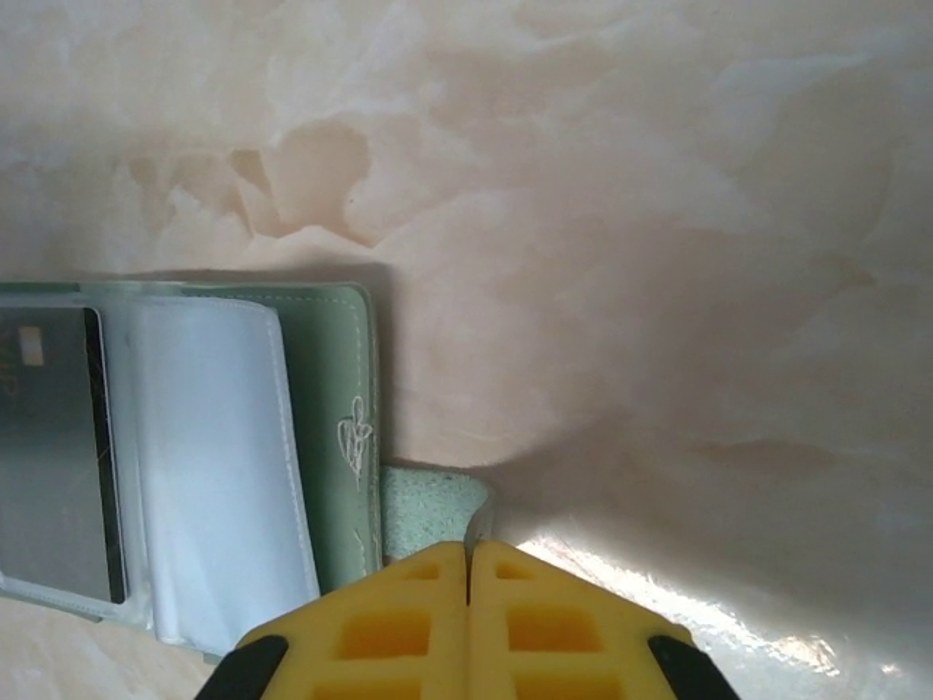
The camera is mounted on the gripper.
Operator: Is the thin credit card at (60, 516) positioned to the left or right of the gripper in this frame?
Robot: Left, judging by the image.
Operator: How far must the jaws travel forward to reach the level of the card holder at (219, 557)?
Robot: 3.8cm.
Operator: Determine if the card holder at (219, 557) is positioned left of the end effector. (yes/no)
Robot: yes
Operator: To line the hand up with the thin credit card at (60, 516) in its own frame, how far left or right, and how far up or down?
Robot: The gripper should go 12.1cm left and 4.4cm down.
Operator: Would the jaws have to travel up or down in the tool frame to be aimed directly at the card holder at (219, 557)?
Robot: Shift down.
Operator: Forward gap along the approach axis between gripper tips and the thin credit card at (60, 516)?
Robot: Something like 6.3cm.
